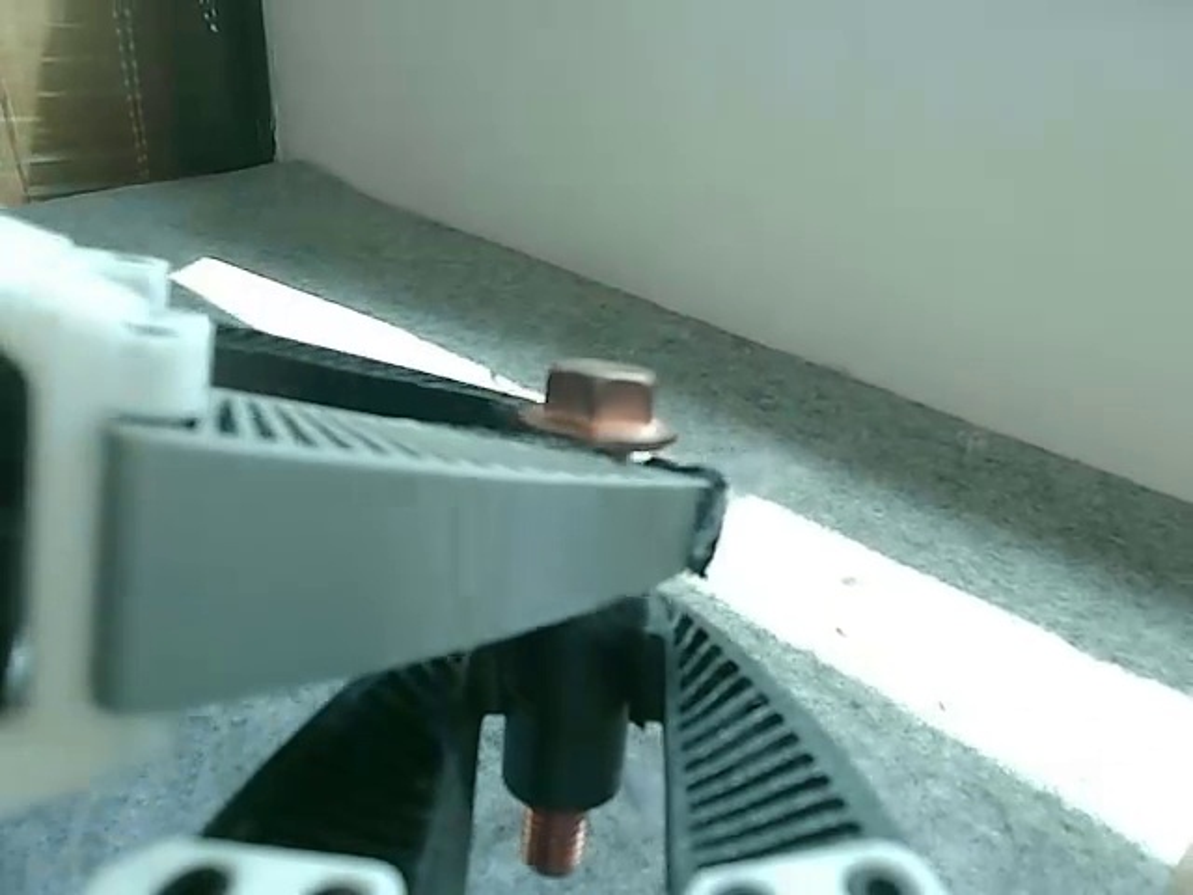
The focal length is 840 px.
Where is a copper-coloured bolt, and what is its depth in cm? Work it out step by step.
Location: (599, 405)
Edges: (595, 445), (609, 363)
Span in pixels = sqrt((609 - 595)**2 + (445 - 363)**2) = 83 px
Real span ~ 1.2 cm
Distance from the camera = focal length * real span / span in pixels = 840 * 1.2 / 83 = 12.1 cm
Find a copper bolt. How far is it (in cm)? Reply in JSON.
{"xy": [552, 834], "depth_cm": 12.4}
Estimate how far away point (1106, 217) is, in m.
0.39
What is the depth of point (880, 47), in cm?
41.6
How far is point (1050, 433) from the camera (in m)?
0.44
